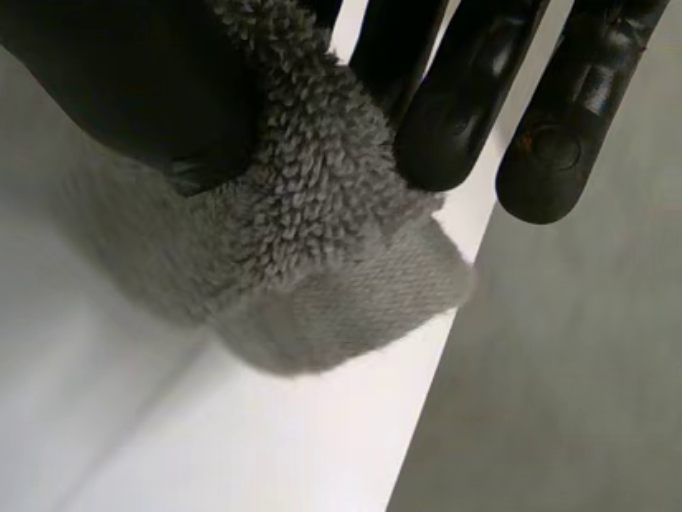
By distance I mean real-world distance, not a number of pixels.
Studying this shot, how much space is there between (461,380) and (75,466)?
698 mm

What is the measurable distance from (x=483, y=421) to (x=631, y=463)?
0.183 metres

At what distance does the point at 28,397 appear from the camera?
19.0cm

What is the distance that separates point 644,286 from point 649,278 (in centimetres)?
1.1

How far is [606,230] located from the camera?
66.7 cm

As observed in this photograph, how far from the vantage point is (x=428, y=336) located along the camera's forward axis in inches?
15.16

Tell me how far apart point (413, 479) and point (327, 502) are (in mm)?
737

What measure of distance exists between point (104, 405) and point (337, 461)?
122mm

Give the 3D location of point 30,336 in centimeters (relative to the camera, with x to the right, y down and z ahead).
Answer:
(-9.1, 2.3, 19.2)

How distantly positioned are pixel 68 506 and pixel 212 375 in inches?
2.67

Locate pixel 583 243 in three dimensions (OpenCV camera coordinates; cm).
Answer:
(25.5, -1.4, 68.4)

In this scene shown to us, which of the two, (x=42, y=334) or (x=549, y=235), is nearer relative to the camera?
(x=42, y=334)

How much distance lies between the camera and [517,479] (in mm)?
903

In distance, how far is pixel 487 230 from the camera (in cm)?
71.7

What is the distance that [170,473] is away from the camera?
224mm

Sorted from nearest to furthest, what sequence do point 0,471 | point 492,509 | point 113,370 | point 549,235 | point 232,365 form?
point 0,471
point 113,370
point 232,365
point 549,235
point 492,509

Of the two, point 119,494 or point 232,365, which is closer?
point 119,494

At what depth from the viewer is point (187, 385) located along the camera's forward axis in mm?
237

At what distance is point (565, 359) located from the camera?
0.769 m

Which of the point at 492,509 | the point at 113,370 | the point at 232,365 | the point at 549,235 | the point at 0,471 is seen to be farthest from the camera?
the point at 492,509

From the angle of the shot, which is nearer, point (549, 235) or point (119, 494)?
point (119, 494)

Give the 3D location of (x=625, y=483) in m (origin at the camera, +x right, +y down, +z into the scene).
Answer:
(0.357, 0.284, 0.838)

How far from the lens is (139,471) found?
0.702 ft
